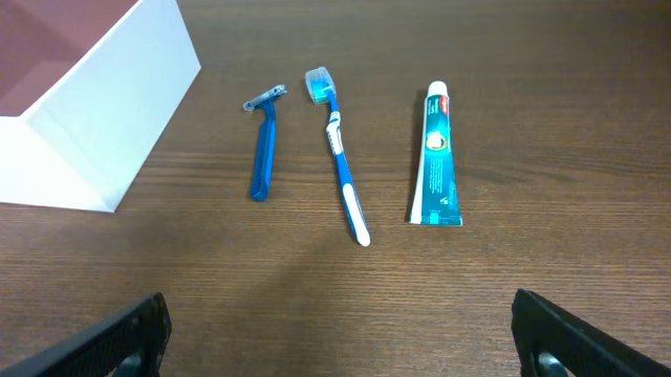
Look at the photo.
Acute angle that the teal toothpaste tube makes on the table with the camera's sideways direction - 86 degrees
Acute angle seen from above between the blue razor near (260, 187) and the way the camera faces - 4 degrees
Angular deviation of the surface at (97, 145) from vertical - 2 degrees
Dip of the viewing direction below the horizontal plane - 53 degrees
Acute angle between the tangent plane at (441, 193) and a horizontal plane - 15 degrees
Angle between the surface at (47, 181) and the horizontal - 89 degrees
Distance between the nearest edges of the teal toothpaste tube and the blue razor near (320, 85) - 3.2 cm
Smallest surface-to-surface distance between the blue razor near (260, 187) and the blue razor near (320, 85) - 2.0 cm
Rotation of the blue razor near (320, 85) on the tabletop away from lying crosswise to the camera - 76 degrees
